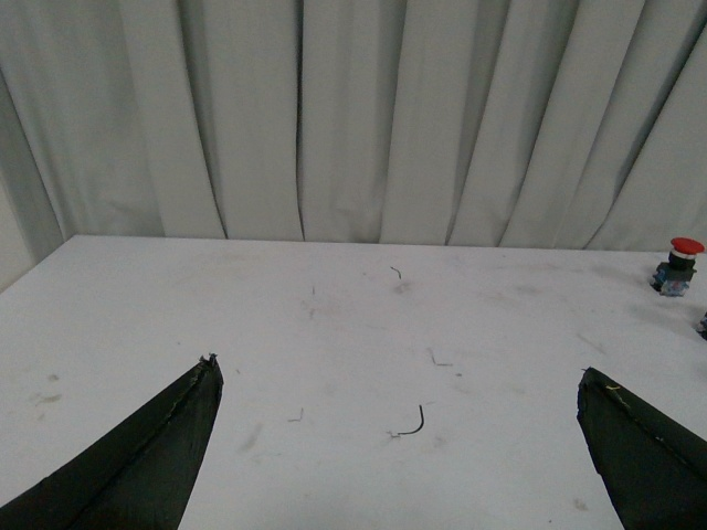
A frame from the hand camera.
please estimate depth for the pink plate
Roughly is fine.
I don't see any pink plate in this image.

